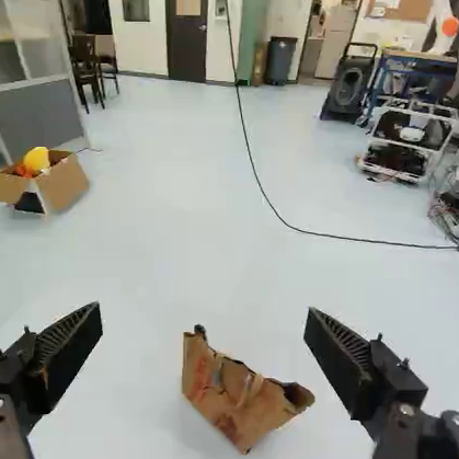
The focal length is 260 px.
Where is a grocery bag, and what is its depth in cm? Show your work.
Pixel: (244, 404)
Endpoints: (182, 366), (282, 425)
Span in the image = sqrt((282 - 182)^2 + (425 - 366)^2) = 116 px
True span ≈ 32.4 cm
Depth = focal length * true span / span in the image = 260 * 32.4 / 116 = 72.6 cm
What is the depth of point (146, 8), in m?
5.87
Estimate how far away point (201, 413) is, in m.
0.87
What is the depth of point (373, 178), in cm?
240.6
